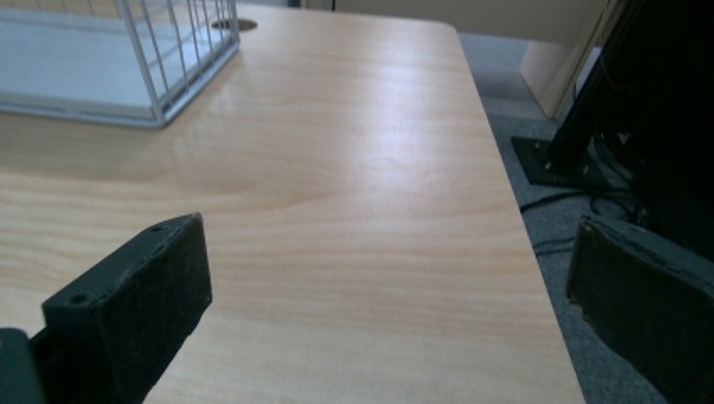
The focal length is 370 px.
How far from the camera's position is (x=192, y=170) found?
0.695ft

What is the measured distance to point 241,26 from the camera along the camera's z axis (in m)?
0.403

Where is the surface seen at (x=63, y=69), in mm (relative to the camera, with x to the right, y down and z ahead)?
(-209, -94, 259)

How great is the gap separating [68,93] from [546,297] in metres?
0.304

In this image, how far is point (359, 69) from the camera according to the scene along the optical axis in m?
0.334

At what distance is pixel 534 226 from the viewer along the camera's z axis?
1229 mm

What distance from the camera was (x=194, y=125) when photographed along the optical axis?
0.810 ft

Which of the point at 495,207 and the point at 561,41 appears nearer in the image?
the point at 495,207

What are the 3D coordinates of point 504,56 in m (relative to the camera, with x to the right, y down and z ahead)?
(0.950, -0.933, 2.339)

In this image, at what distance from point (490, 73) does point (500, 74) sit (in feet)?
0.195

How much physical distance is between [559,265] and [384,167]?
1084 mm

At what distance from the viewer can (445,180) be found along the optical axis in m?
0.219

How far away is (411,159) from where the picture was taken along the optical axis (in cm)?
23.4

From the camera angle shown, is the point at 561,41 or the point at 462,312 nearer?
the point at 462,312

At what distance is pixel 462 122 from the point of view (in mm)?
273

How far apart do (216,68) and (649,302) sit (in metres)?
0.323

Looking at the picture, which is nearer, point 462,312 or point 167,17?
point 462,312
